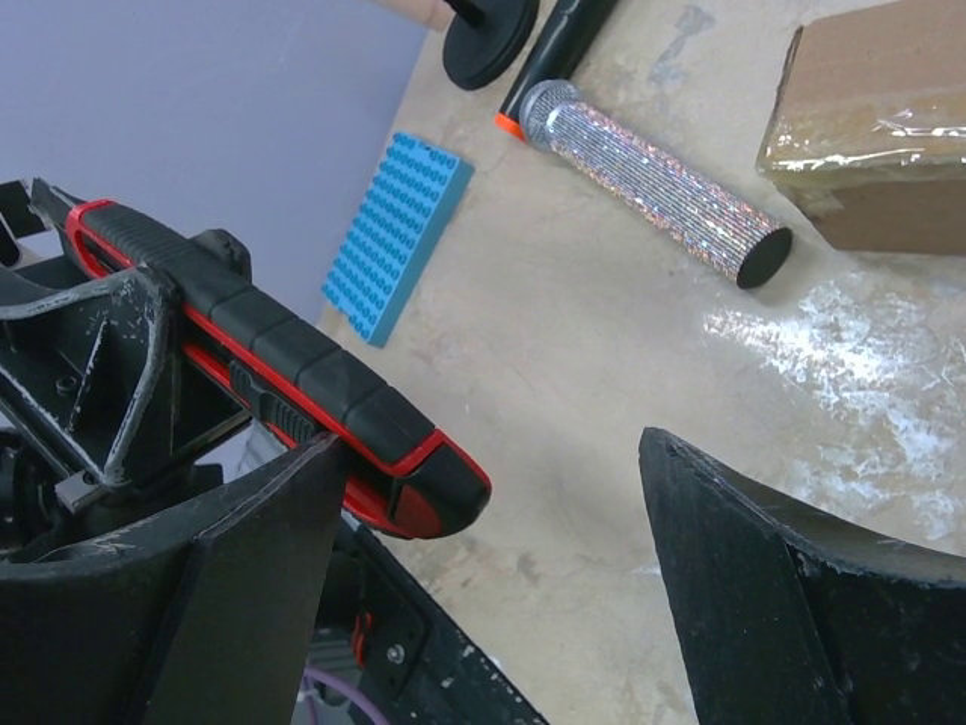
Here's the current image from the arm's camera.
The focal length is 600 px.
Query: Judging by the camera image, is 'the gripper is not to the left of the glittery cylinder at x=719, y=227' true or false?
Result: false
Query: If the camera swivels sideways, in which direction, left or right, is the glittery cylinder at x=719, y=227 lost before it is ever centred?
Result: left
